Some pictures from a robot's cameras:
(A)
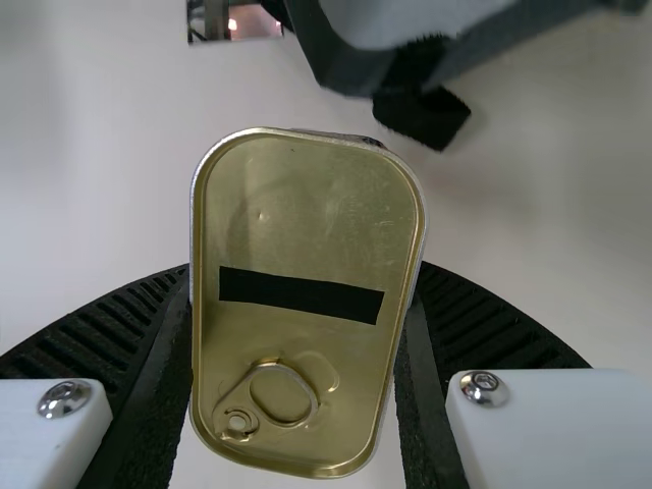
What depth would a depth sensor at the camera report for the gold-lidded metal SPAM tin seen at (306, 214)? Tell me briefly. It's about 92 mm away.
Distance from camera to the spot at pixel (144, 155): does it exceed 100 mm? yes
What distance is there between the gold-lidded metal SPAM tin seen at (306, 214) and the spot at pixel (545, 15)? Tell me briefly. About 120 mm apart.
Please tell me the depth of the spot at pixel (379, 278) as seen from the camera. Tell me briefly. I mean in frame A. 95 mm or so.
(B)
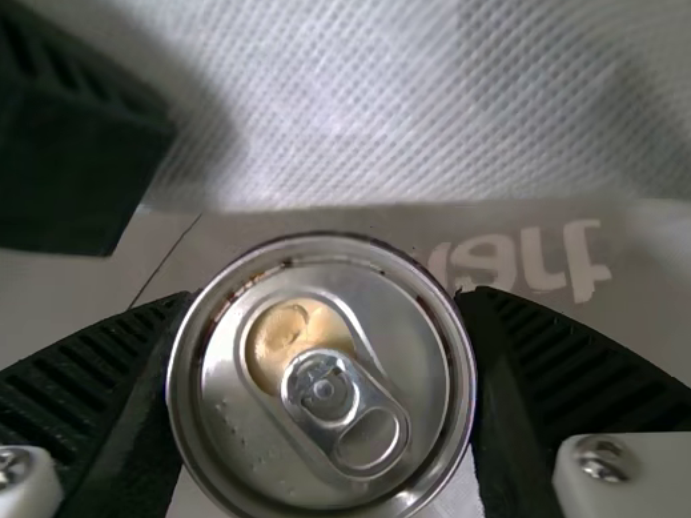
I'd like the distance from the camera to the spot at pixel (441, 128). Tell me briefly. I'd say 67 mm.
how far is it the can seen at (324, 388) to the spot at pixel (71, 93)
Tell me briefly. Straight line: 57 mm.
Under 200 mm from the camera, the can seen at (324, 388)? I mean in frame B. yes
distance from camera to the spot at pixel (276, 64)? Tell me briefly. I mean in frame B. About 69 mm.
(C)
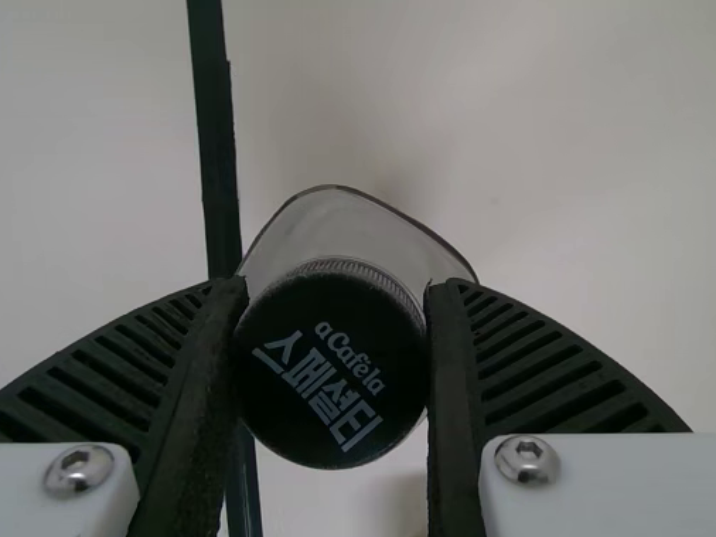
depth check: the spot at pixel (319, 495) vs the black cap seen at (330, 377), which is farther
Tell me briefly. The spot at pixel (319, 495) is further away.
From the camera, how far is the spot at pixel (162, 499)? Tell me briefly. Maybe 67 mm.
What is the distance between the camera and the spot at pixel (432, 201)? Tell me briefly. Approximately 287 mm.
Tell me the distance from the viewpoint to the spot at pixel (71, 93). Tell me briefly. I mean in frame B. Maybe 62 mm.
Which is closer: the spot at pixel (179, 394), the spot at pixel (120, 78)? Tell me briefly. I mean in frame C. The spot at pixel (179, 394) is closest.
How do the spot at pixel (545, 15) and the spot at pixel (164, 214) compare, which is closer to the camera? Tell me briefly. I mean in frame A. Going with the spot at pixel (545, 15).
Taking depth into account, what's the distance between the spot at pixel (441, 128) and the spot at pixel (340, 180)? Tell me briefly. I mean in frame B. Roughly 17 mm in a straight line.
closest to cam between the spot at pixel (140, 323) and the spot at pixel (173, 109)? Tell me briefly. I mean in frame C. The spot at pixel (140, 323) is closest.
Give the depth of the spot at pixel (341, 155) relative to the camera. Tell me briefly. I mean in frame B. The depth is 74 mm.
